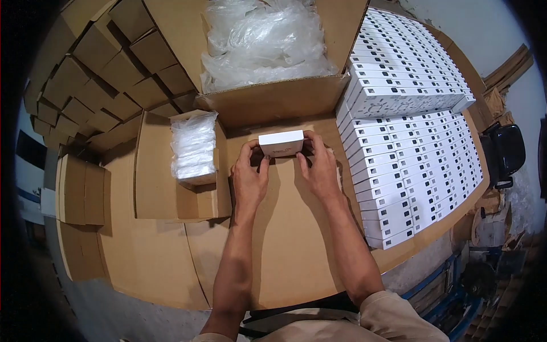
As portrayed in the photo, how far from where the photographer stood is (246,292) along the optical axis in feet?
0.915

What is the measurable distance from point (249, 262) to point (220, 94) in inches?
13.03

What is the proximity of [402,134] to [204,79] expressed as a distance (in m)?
0.439

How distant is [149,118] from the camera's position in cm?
25.0

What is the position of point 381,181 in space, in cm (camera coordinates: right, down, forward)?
(19.2, 4.4, 30.9)

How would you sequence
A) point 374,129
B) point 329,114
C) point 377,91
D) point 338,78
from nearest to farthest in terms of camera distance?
point 377,91 → point 338,78 → point 374,129 → point 329,114

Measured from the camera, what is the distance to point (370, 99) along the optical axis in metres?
0.281

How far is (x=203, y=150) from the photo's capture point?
0.302 m

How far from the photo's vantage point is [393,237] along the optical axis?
0.275 meters

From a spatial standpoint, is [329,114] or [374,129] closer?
[374,129]

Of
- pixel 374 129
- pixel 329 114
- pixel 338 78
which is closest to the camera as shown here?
pixel 338 78

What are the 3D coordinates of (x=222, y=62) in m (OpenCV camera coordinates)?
(-0.106, -0.165, 0.251)

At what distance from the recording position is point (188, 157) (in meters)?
0.296

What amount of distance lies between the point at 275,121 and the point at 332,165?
176 mm

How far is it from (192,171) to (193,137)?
0.220 ft

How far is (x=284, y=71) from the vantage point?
0.309 m

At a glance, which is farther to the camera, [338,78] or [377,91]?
[338,78]

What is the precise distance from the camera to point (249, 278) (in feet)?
0.975

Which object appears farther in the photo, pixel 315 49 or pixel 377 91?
pixel 315 49

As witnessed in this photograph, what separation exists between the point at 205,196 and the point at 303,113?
0.302m

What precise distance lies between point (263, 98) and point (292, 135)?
0.302 ft

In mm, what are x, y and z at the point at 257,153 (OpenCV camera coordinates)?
(-62, -12, 392)

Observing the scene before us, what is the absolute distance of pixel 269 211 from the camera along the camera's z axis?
369 millimetres
